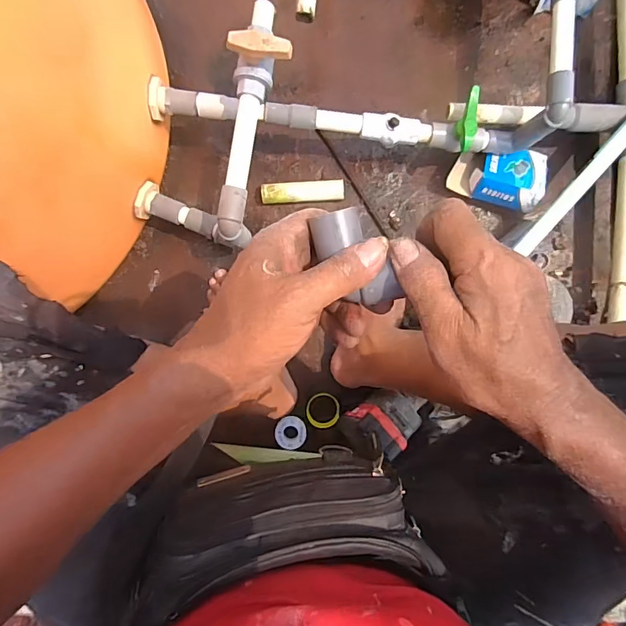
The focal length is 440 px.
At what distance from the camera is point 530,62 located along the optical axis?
29.68 inches

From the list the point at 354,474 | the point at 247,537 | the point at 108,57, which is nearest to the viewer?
the point at 247,537

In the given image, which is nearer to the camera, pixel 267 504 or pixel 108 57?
pixel 267 504

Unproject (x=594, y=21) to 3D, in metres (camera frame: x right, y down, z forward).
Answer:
(0.481, -0.498, 0.752)

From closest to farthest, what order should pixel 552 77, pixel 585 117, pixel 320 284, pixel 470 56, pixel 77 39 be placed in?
pixel 320 284 → pixel 77 39 → pixel 552 77 → pixel 585 117 → pixel 470 56

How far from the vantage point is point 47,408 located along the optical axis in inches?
13.42

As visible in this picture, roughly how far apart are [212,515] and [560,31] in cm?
70.2

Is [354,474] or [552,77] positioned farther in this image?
[552,77]

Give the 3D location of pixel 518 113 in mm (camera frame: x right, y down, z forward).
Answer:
(309, -300, 661)

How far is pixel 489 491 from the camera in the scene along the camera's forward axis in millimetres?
388

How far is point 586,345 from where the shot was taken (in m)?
0.397

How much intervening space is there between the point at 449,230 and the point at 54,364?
1.052ft

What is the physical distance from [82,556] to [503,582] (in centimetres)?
35.2

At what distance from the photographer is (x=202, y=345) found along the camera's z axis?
24.6 cm

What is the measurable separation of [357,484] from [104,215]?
47.4 centimetres

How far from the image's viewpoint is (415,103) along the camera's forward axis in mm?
744

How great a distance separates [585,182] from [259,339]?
0.638 meters

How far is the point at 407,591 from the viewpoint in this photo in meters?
0.320

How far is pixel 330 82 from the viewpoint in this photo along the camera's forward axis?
751 mm

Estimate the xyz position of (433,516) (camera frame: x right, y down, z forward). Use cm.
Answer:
(11.1, 18.8, 40.7)

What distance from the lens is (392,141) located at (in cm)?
65.8

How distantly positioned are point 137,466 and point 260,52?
1.554 feet

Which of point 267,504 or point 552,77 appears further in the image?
point 552,77
